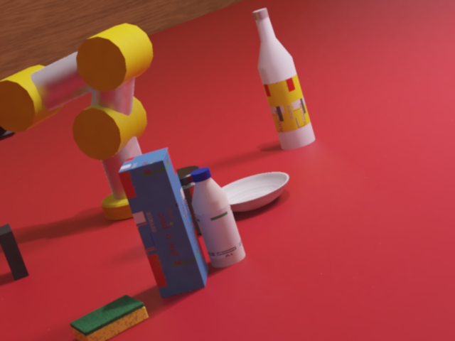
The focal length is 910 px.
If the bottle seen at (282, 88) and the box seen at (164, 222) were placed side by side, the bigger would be the bottle.
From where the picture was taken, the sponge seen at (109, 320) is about 1.3 metres away.
